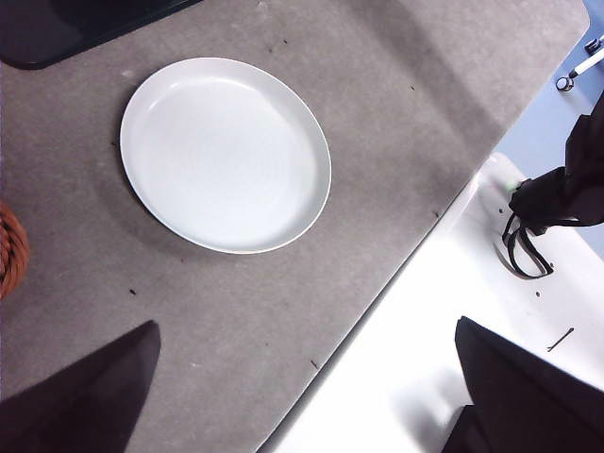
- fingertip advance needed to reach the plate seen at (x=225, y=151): 28.5cm
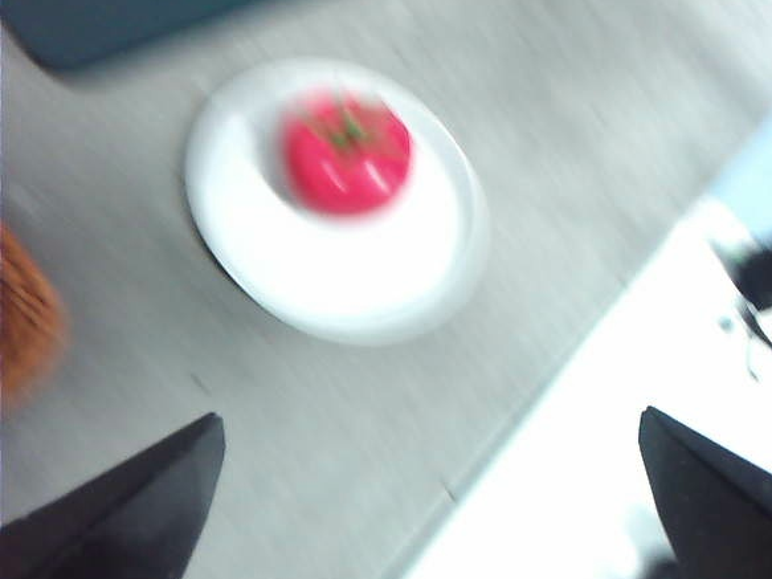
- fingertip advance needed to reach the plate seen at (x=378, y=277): 26.1cm
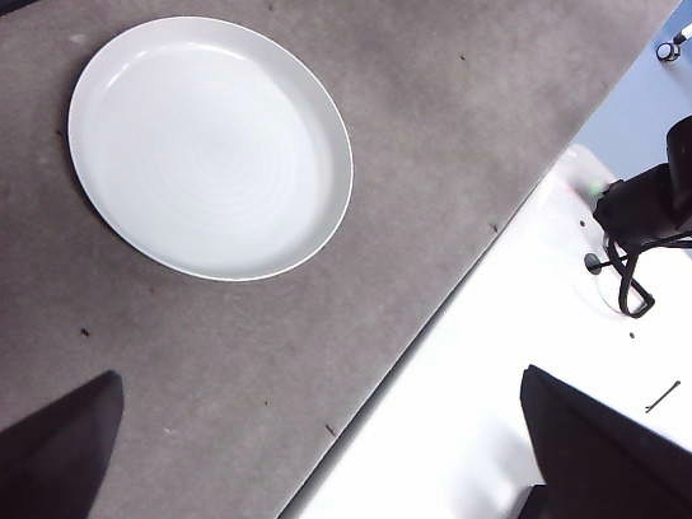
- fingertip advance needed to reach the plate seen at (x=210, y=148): 28.3cm
